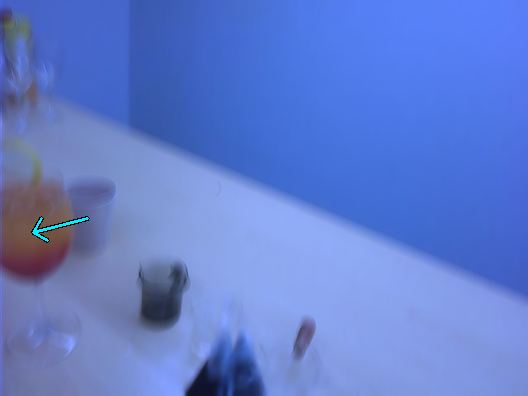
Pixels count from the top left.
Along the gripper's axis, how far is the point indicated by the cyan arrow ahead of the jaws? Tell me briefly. About 20.4 centimeters.
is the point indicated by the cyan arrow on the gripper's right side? nope
